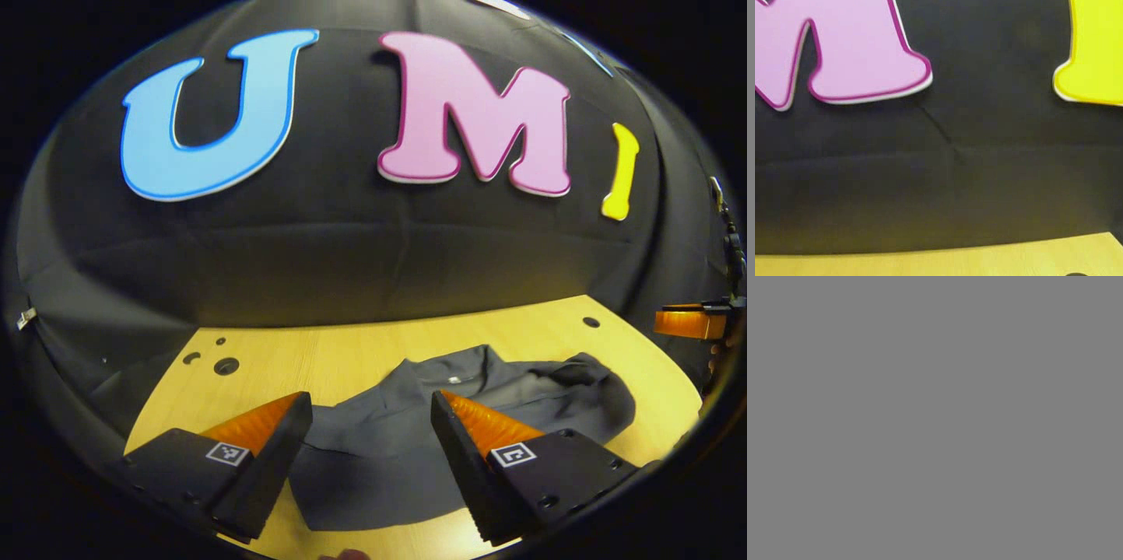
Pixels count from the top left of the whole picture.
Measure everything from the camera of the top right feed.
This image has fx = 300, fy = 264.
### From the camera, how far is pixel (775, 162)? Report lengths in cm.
Maybe 38.2 centimeters.

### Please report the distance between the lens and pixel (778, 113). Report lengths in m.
Roughly 0.351 meters.

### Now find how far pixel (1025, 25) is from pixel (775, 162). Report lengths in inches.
Around 16.0 inches, point to point.

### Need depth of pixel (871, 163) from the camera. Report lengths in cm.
Around 39.9 centimeters.

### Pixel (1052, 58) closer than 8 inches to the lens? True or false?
false

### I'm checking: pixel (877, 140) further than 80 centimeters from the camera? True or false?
false

